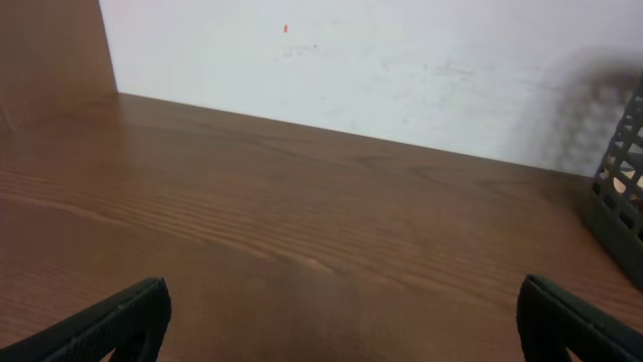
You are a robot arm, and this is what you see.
**camera to the white wall near (351, 60) distance pls**
Maybe 560 millimetres.

**which is nearer, pixel (100, 108) or pixel (242, 335)**
I'd say pixel (242, 335).

**Work out which of pixel (359, 204) and pixel (57, 250) is closer to the camera.**
I'd say pixel (57, 250).

**How far off is pixel (453, 263) from the white wall near (351, 60)?**
Around 374 millimetres, point to point.

**So how far is pixel (359, 204) from pixel (262, 285)?**
Roughly 177 millimetres.

**what's the real distance pixel (132, 318) to pixel (100, 108)**
I get 661 millimetres.

